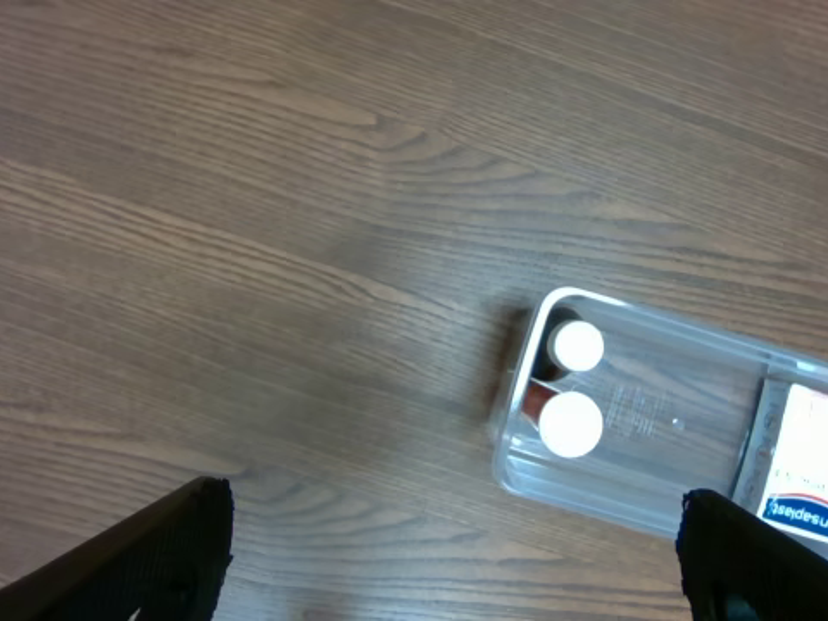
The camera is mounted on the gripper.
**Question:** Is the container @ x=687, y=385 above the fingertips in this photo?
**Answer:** yes

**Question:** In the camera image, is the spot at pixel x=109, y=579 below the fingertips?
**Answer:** yes

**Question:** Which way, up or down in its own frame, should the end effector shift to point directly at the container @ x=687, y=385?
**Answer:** down

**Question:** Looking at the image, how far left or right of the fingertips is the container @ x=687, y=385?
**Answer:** right: 187 millimetres

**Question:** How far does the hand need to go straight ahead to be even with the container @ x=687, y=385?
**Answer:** 309 millimetres

